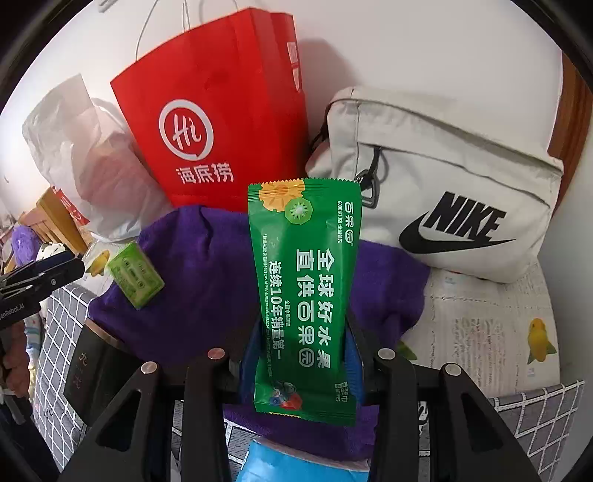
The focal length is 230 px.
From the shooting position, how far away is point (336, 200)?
0.294 ft

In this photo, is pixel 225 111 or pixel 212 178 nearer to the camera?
pixel 225 111

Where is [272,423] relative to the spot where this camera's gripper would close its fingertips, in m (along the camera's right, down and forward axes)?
(-0.024, 0.101, 0.015)

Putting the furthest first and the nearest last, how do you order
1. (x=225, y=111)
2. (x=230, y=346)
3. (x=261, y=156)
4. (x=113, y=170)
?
(x=113, y=170), (x=261, y=156), (x=225, y=111), (x=230, y=346)

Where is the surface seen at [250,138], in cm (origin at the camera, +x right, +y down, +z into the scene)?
(-5.3, -12.0, 21.5)

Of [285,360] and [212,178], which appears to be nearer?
[285,360]

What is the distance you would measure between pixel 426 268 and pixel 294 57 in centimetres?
29.4

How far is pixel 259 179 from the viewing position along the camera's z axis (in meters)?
0.256

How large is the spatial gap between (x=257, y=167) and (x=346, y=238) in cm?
18.9

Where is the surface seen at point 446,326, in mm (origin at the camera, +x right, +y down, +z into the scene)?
(156, 79, 200)

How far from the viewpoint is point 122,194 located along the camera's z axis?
281mm

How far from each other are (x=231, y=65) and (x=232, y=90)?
2.7cm

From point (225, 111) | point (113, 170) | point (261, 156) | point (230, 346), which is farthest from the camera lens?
point (113, 170)

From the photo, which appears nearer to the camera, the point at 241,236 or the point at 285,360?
the point at 285,360

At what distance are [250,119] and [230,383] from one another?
8.76 inches

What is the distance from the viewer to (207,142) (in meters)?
0.226

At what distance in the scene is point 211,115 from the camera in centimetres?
19.8

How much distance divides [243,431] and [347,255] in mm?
194

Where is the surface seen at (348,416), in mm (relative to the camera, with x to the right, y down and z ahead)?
(24, 83, 92)

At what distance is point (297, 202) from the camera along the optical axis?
9.2 cm

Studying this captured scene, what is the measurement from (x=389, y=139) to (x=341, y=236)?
0.517ft

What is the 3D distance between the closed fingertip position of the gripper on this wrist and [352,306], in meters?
0.109

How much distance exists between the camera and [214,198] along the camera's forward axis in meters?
0.299

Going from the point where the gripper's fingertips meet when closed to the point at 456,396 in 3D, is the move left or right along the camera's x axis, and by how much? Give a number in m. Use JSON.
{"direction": "right", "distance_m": 0.049}

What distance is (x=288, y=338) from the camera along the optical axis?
0.099 metres

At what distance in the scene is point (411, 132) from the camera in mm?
178

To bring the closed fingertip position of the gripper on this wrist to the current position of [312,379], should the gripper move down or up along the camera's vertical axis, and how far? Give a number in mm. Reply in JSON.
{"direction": "down", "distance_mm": 25}
